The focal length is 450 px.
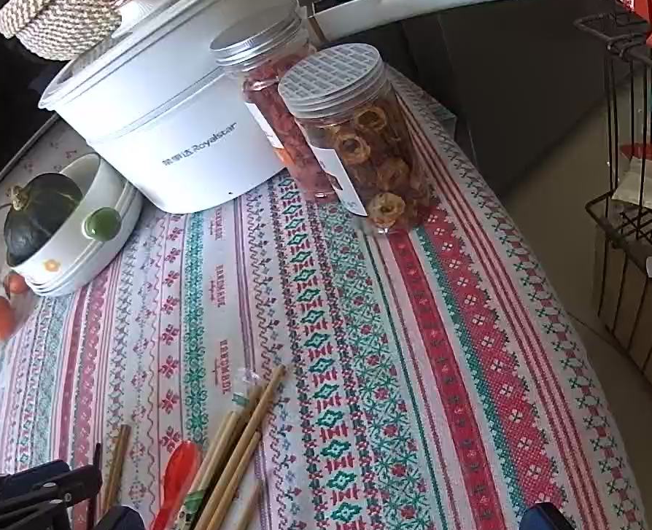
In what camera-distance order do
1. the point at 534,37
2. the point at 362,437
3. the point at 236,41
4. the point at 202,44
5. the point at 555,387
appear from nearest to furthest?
the point at 555,387 < the point at 362,437 < the point at 236,41 < the point at 202,44 < the point at 534,37

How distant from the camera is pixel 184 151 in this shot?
327mm

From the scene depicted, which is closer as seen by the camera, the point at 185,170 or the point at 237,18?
the point at 237,18

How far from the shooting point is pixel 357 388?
0.237 m

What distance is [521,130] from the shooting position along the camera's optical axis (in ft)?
1.950

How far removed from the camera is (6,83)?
1.475 ft

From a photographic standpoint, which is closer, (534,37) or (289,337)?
(289,337)

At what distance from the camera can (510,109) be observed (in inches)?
22.00

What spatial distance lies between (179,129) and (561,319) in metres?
0.281

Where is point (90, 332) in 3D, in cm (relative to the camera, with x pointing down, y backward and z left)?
(5.2, -37.6, 21.9)

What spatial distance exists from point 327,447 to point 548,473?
4.50 inches

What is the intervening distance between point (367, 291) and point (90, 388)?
0.243 m

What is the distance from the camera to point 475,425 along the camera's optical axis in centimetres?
19.8

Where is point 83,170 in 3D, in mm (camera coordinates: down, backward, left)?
(-116, -428, 255)

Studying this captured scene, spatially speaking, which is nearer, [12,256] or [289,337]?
[289,337]

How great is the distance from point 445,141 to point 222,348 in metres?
0.228

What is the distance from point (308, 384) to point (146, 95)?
227 mm

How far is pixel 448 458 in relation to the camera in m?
0.194

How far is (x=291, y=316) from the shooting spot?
0.948 feet

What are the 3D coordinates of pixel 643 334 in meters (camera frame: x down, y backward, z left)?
(0.048, -0.359, -0.311)

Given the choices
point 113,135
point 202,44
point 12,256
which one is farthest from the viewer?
point 12,256

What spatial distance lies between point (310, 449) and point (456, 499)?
84 millimetres

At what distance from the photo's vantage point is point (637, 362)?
402 mm
